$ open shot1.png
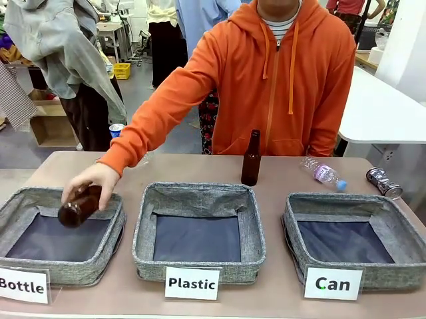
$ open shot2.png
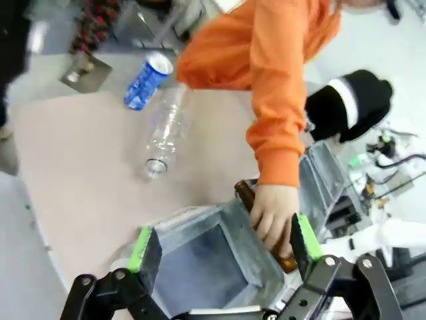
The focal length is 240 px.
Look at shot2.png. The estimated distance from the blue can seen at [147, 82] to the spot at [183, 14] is 2.4 m.
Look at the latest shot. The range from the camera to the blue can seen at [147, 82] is 0.4 m.
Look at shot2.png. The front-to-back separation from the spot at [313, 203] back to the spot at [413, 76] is 1.4 m.
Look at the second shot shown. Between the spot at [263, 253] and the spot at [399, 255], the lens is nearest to the spot at [263, 253].
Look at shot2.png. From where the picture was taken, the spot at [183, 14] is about 2.3 m away.
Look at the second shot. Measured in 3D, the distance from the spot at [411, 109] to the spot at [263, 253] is 3.1 m.
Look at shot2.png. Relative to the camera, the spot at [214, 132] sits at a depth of 0.6 m.
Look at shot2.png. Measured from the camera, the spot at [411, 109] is 2.3 m away.
